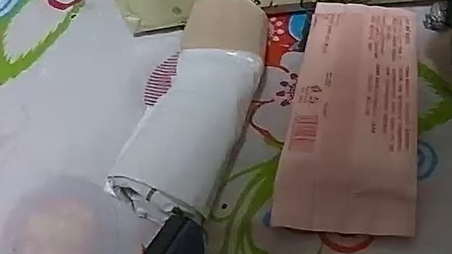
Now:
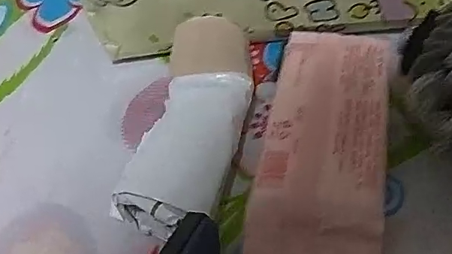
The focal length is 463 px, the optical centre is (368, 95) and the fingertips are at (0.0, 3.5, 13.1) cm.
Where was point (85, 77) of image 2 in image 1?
[104, 51]
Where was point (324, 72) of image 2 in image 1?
[352, 39]
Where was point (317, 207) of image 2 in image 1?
[348, 171]
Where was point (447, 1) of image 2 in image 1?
out of view
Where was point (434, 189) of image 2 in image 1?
out of view
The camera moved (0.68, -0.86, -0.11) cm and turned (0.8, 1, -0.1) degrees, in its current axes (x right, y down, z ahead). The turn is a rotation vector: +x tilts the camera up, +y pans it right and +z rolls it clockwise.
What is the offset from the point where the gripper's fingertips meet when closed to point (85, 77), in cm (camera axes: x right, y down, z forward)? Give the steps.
Match in image 1: (104, 51)
Lens distortion: too large to triangulate
Depth ≈ 17.2 cm
Right of the camera ≈ -12.1 cm
Down from the camera ≈ -0.8 cm
Offset = (right, down, depth) - fingertips = (-12.1, -0.8, 17.2) - (0.0, 3.5, 13.1) = (-12.1, -4.3, 4.1) cm
Would closing now pinch that exact spot? no
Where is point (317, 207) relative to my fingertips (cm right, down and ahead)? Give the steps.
Match in image 1: (348, 171)
Lens distortion: small
Without the rotation = (348, 171) rotated by (-0.8, -1, 0.1) degrees = (340, 178)
Shift in y = 178 - 207 = -29 px
Pixels from centre = 178 - 95 = 83 px
Depth = (focal length · move down - pixels from centre · move ahead) / shift = (463 · (-0.86) - 83 · (-0.11)) / (-29) = (-398.18 - (-9.13)) / (-29) = -389.05 / (-29) = 13.4 cm
Right of the camera = (x - centre x) · depth / focal length = (317 - 368) · 13.4 / 463 = -1.5 cm
Down from the camera = (y - centre y) · depth / focal length = (207 - 95) · 13.4 / 463 = 3.2 cm
Offset = (right, down, depth) - fingertips = (-1.5, 3.2, 13.4) - (0.0, 3.5, 13.1) = (-1.5, -0.3, 0.3) cm
Would closing now pinch that exact spot? yes
